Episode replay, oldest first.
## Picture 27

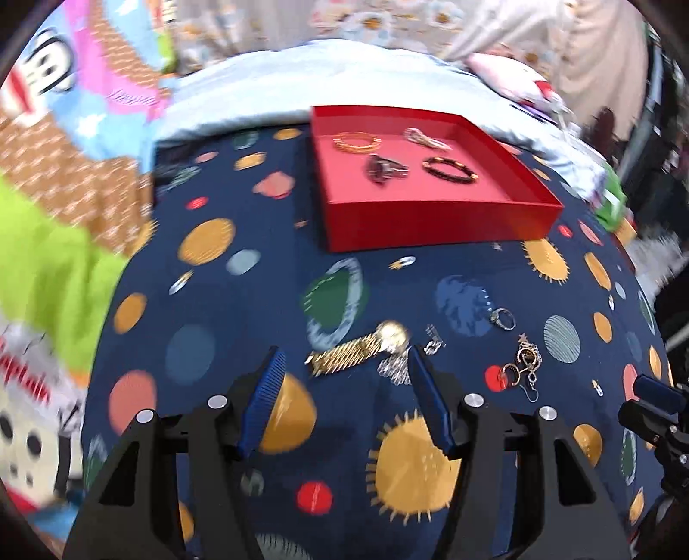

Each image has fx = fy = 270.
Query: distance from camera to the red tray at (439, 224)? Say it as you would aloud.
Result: twenty centimetres
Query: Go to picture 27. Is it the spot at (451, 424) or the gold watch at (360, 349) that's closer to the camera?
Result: the spot at (451, 424)
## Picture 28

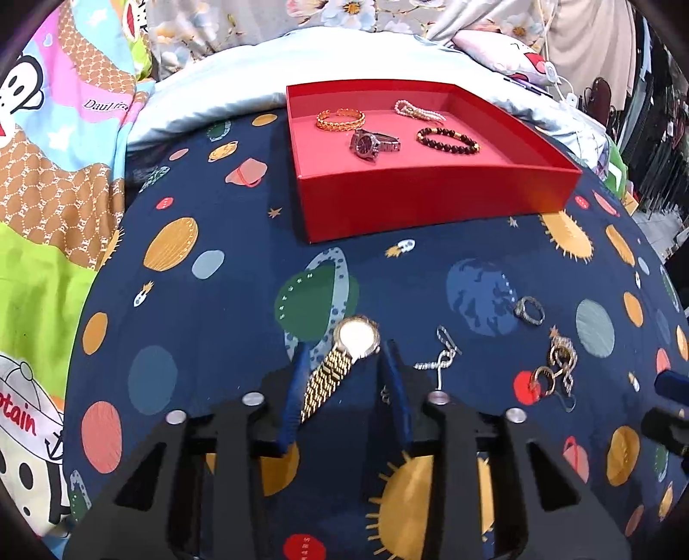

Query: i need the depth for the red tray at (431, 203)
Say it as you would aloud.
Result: fifteen centimetres
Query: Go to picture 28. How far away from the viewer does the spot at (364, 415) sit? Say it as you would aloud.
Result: eleven centimetres
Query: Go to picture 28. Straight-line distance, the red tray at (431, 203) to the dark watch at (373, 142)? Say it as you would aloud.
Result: ten centimetres
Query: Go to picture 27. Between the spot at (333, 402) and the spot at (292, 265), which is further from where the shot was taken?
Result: the spot at (292, 265)
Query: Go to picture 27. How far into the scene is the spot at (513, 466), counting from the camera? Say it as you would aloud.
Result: eleven centimetres
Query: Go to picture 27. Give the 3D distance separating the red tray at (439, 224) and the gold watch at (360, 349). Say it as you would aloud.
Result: eleven centimetres
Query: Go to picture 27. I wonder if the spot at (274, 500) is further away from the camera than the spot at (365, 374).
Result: no
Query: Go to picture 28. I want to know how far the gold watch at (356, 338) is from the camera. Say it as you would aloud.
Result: thirteen centimetres
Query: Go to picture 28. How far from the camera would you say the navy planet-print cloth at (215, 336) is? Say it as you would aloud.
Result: thirteen centimetres
